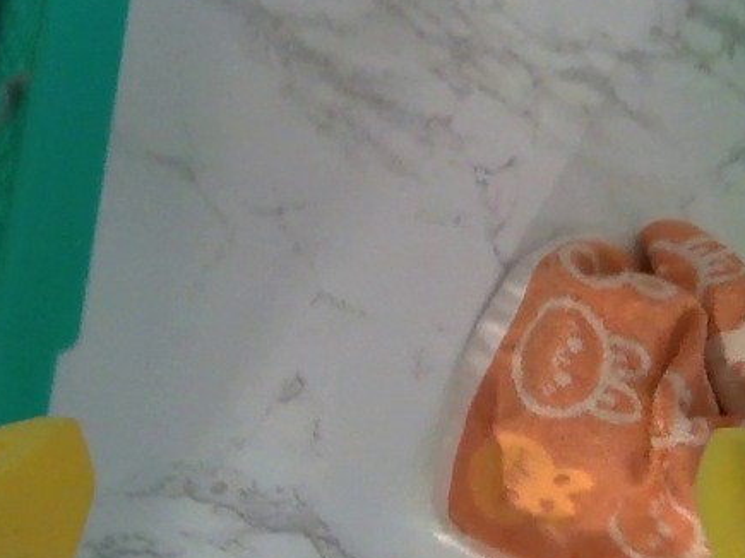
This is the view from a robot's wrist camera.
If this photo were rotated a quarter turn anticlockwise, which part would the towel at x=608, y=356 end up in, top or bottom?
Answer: Top.
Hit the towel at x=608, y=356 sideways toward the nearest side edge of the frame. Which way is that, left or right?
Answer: Right.
